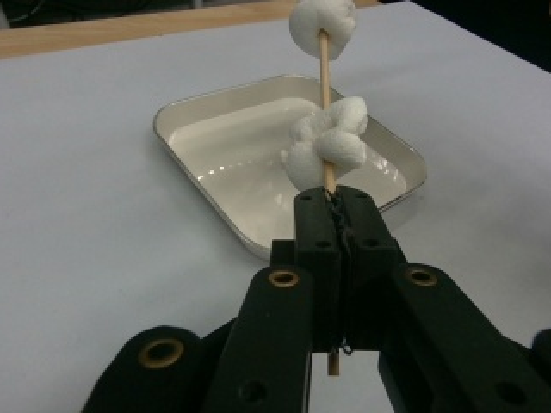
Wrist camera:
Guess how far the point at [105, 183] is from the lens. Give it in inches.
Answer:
9.2 in.
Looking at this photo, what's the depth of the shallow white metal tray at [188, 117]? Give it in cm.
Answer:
27.6 cm.
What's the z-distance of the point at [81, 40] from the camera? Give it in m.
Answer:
0.386 m.
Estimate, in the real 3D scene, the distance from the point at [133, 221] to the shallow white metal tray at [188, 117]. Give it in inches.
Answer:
3.7 in.
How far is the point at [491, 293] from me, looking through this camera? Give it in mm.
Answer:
213 mm.
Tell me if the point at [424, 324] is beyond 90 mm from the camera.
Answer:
No.
